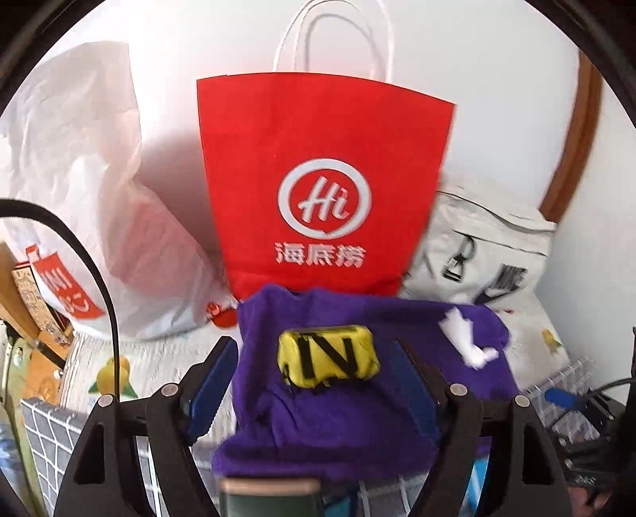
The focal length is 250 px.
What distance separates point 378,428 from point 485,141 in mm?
466

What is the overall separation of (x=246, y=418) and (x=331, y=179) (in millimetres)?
226

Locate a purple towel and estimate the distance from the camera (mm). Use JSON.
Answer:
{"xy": [338, 402], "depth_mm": 234}

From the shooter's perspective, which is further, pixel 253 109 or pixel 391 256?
pixel 391 256

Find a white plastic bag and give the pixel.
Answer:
(80, 191)

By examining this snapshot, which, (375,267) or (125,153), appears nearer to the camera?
(125,153)

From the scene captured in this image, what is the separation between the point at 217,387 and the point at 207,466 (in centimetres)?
17.0

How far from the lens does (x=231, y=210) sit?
0.23 meters

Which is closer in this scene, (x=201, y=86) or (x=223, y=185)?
(x=201, y=86)

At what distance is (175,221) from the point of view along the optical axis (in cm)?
23.3

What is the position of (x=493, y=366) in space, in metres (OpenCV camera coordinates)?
(0.247, 0.124, 0.251)

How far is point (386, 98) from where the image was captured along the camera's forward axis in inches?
6.03

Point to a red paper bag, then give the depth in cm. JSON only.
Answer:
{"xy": [322, 183], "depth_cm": 20.8}

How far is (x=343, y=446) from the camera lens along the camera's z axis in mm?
197

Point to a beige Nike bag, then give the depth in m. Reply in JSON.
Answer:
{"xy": [477, 255], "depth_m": 0.280}

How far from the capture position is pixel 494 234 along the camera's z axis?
0.27 m

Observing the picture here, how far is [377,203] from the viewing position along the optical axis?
22.2 centimetres

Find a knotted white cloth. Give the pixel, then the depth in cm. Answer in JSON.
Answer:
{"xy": [465, 338], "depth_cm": 27.6}

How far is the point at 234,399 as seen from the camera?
0.654 feet

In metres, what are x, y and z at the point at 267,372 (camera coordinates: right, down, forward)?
(-0.049, 0.104, 0.247)

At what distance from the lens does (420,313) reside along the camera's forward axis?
0.998ft

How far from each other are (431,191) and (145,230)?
279mm
